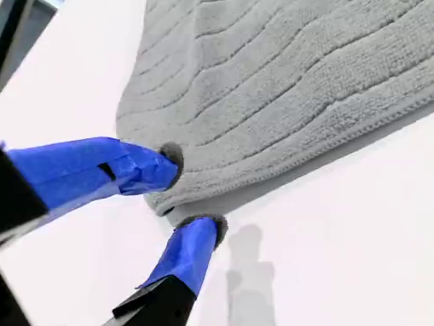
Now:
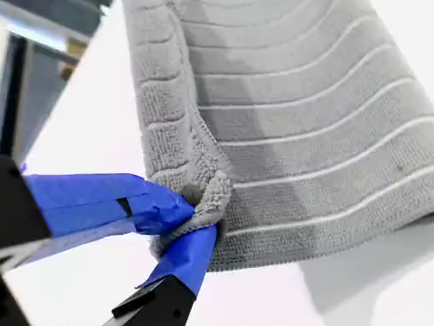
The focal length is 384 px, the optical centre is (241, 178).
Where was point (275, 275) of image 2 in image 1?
[131, 232]
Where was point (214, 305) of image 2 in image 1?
[71, 262]
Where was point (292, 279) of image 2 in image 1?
[144, 236]
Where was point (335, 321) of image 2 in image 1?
hidden
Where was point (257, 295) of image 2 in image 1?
[110, 252]
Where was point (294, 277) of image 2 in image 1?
[145, 234]
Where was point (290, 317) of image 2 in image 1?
[132, 274]
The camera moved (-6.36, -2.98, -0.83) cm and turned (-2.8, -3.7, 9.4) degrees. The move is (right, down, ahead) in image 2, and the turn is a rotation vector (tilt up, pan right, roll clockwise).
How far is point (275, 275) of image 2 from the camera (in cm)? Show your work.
In image 1: (131, 232)
Lens distortion: small
Corrected for the turn = (131, 232) rotated by (2.8, 3.7, -9.4) degrees = (166, 227)
Shift in x = 166 - 275 = -109 px
Pixels from centre = 166 - 241 = -75 px
Depth = (focal length * move right - pixels from centre * move ahead) / shift = (384 * (-6.36) - (-75) * (-0.83)) / (-109) = (-2442.24 - 62.25) / (-109) = -2504.49 / (-109) = 23.0 cm
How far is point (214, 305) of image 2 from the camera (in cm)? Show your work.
In image 1: (71, 262)
Lens distortion: small
Corrected for the turn = (71, 262) rotated by (2.8, 3.7, -9.4) degrees = (115, 264)
Shift in x = 115 - 214 = -99 px
Pixels from centre = 115 - 241 = -126 px
Depth = (focal length * move right - pixels from centre * move ahead) / shift = (384 * (-6.36) - (-126) * (-0.83)) / (-99) = (-2442.24 - 104.58) / (-99) = -2546.82 / (-99) = 25.7 cm
